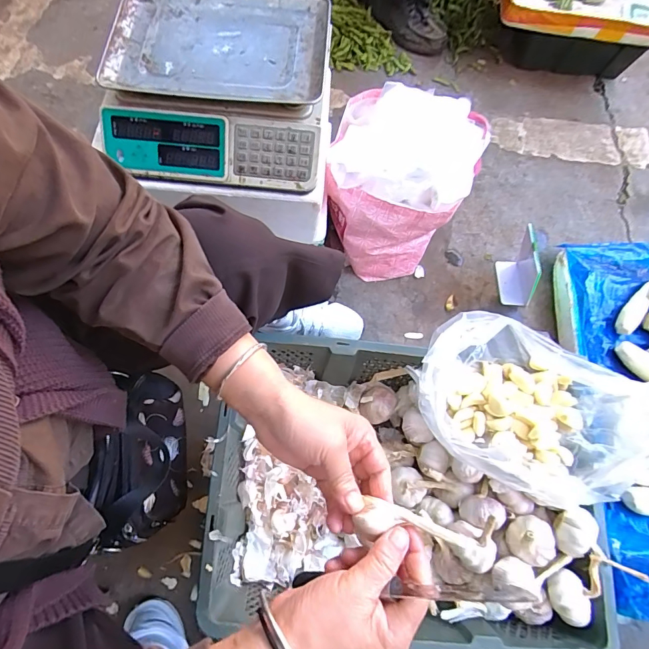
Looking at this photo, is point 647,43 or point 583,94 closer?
point 647,43

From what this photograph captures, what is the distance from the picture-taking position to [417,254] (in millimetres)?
881

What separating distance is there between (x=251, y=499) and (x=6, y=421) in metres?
0.385

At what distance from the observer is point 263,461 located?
551mm

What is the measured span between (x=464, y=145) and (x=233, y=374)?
2.126 ft

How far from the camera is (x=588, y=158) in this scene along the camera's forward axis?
1.144 metres

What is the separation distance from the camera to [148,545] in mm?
673

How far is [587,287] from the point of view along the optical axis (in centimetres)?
91.9

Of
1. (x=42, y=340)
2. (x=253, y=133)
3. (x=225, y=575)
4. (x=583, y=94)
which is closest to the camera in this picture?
(x=42, y=340)

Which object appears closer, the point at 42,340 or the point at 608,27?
the point at 42,340

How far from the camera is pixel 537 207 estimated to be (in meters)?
1.054

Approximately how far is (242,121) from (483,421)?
1.775 feet

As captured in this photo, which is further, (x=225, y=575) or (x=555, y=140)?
(x=555, y=140)

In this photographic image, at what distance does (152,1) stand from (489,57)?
101.5 centimetres

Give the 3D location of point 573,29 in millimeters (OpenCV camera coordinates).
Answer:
(630, -753, 1087)

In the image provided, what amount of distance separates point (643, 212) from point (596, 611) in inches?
39.06

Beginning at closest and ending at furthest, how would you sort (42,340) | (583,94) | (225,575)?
(42,340)
(225,575)
(583,94)

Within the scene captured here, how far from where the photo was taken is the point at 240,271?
1.244 feet

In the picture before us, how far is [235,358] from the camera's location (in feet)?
1.052

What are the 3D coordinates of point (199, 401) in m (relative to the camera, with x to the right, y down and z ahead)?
(-0.247, 0.151, 0.773)

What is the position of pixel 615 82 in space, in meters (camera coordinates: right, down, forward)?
(0.865, -0.722, 1.279)

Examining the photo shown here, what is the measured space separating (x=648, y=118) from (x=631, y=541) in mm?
1157

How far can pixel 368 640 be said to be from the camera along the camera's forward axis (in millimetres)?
253
